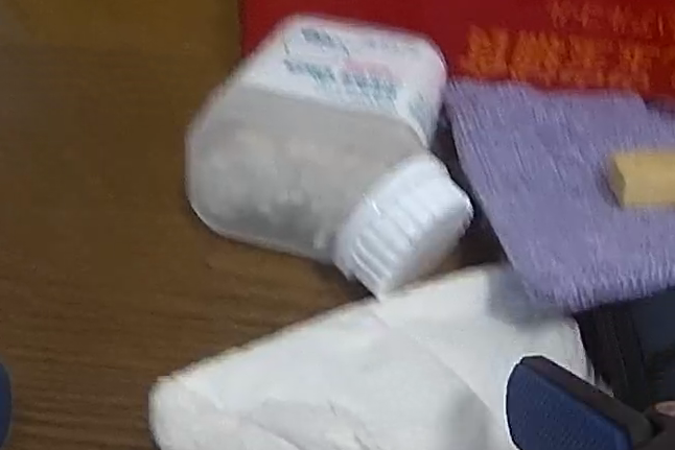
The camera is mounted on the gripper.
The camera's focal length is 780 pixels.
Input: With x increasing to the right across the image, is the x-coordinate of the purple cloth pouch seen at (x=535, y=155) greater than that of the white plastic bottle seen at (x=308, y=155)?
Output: Yes
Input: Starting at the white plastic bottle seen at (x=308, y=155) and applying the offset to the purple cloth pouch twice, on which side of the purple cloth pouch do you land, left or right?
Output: Right
